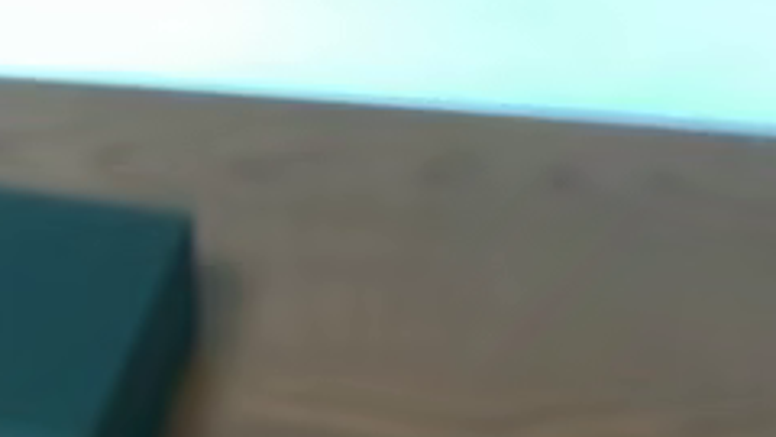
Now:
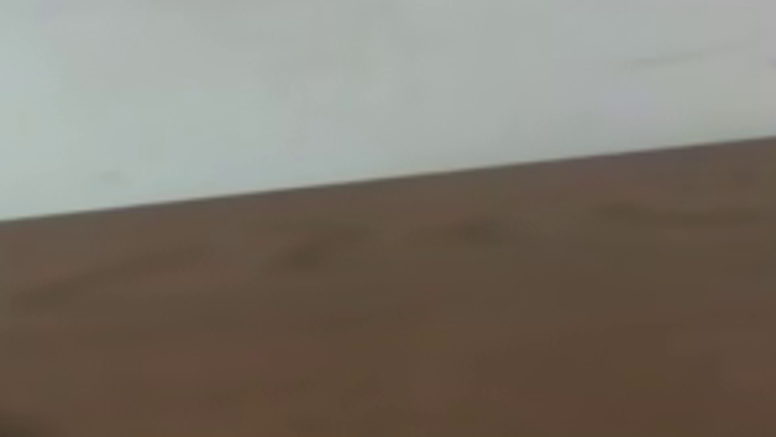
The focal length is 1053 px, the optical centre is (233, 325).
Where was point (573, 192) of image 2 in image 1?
[644, 154]
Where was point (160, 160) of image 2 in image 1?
[340, 61]
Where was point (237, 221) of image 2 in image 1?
[392, 126]
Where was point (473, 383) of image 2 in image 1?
[536, 295]
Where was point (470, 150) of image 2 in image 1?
[577, 98]
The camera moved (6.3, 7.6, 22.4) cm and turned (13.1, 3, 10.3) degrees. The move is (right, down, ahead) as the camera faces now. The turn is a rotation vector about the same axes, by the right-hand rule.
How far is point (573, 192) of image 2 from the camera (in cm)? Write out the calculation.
In image 1: (644, 154)
Lens distortion: small
Corrected for the turn = (644, 154) rotated by (-13.1, -3, -10.3) degrees = (561, 333)
Shift in y = 333 - 192 = 141 px
Pixels from centre = 333 - 325 = 8 px
Depth = (focal length * move down - pixels from centre * move ahead) / shift = (1053 * 7.6 - 8 * 22.4) / 141 = (8002.8 - 179.2) / 141 = 7823.6 / 141 = 55.5 cm
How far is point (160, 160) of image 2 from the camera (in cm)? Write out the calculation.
In image 1: (340, 61)
Lens distortion: small
Corrected for the turn = (340, 61) rotated by (-13.1, -3, -10.3) degrees = (256, 297)
Shift in y = 297 - 160 = 137 px
Pixels from centre = 297 - 325 = -28 px
Depth = (focal length * move down - pixels from centre * move ahead) / shift = (1053 * 7.6 - (-28) * 22.4) / 137 = (8002.8 - (-627.2)) / 137 = 8630 / 137 = 63.0 cm
